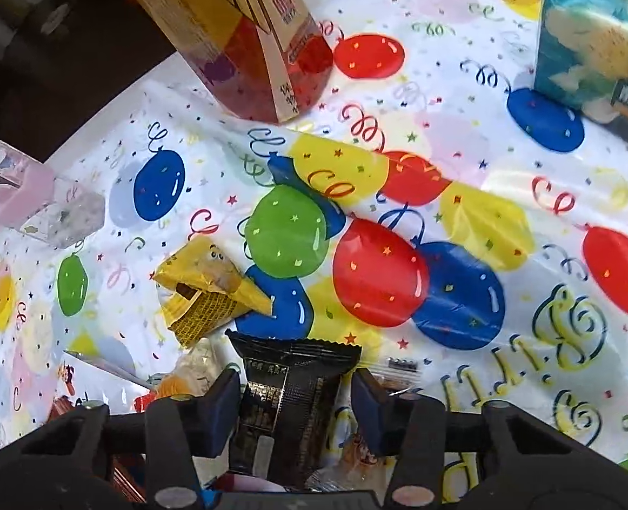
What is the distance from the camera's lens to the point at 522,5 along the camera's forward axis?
0.20m

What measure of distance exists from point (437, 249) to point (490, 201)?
0.03m

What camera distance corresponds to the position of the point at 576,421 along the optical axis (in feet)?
0.43

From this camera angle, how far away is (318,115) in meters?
0.22

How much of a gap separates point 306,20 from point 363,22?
66 mm

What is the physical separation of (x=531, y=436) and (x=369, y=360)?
102mm

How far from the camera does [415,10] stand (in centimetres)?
22.8

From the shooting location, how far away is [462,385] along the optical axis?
155 millimetres

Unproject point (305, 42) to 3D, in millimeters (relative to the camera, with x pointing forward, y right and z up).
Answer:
(197, -4, 115)

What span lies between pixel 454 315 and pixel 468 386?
0.101 ft

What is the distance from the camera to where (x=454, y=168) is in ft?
0.61

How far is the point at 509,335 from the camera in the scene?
0.15m

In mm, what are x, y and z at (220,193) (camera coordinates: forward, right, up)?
(228, -54, 36)

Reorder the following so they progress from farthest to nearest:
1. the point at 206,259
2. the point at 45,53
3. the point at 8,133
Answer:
the point at 45,53 > the point at 8,133 > the point at 206,259

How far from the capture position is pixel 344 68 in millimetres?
229

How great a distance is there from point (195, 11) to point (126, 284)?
0.16 metres

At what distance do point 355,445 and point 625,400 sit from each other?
0.385 ft

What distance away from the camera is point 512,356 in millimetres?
149

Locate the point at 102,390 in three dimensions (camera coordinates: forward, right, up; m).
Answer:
(0.182, -0.110, -0.070)

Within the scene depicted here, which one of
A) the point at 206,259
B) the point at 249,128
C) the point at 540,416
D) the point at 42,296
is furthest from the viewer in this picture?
the point at 42,296

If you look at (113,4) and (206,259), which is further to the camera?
(113,4)

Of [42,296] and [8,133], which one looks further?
[8,133]
